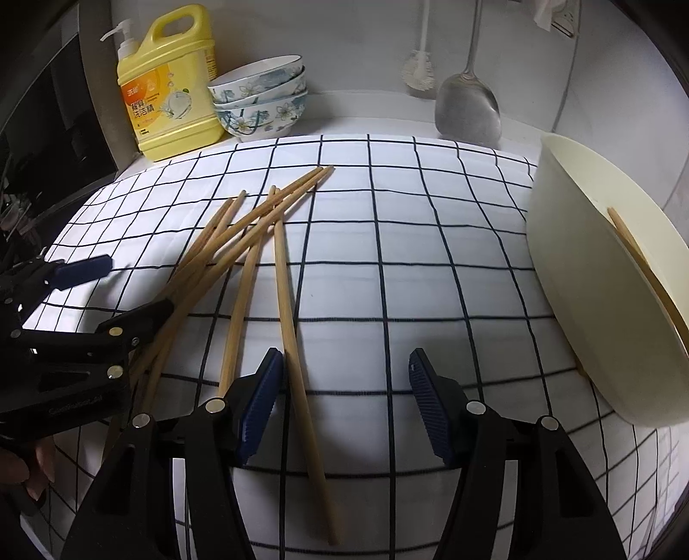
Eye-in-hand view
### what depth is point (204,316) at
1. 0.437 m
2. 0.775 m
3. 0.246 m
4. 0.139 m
4. 0.139 m

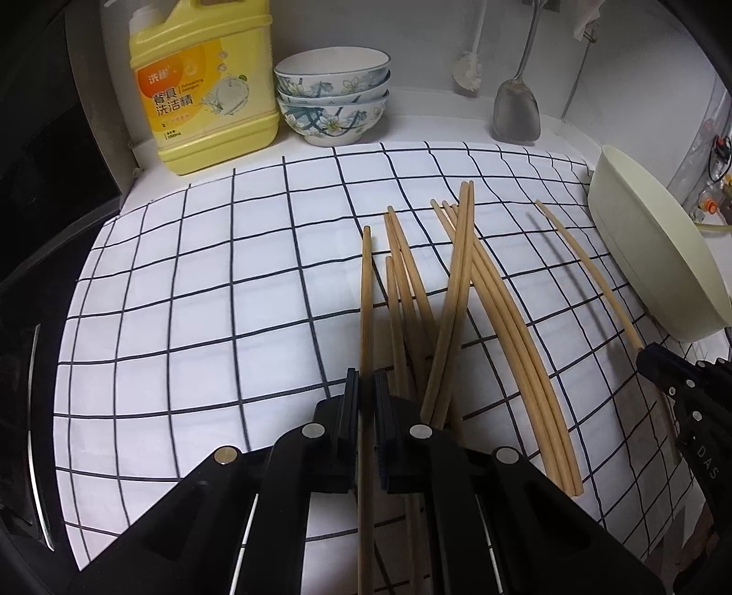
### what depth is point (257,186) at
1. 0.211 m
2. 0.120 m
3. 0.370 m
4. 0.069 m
1. 0.211 m

